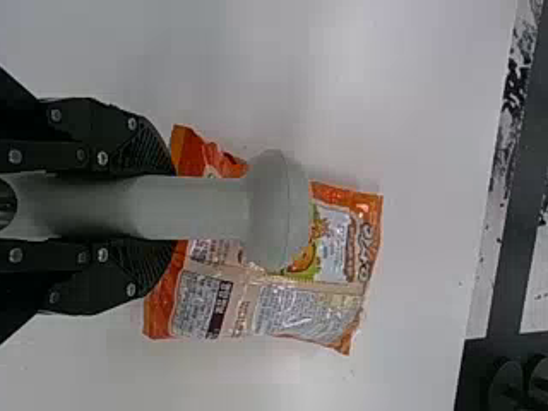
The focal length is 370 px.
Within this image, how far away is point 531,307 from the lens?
6.690ft

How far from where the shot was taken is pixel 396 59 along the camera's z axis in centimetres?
42.4

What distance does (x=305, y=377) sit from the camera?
40.4 cm

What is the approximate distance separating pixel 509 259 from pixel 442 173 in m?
1.768

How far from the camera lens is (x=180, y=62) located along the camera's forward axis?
1.027 feet

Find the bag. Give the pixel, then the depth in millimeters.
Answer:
[285,309], 302 millimeters

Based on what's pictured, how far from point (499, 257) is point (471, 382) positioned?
656mm

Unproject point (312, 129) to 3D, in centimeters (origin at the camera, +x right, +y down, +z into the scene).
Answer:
(4.0, -7.8, 38.0)

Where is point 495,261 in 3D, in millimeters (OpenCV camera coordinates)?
(1128, 284, 1828)

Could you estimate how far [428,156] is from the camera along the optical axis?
1.520ft

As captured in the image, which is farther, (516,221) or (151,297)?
(516,221)

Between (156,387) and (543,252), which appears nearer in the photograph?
(156,387)

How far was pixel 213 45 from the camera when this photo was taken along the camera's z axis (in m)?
0.325

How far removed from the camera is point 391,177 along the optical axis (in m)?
0.436

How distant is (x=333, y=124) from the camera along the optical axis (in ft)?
1.282

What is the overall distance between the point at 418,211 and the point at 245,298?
28.0cm

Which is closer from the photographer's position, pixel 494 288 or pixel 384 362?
pixel 384 362

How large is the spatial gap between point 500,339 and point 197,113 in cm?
221.0
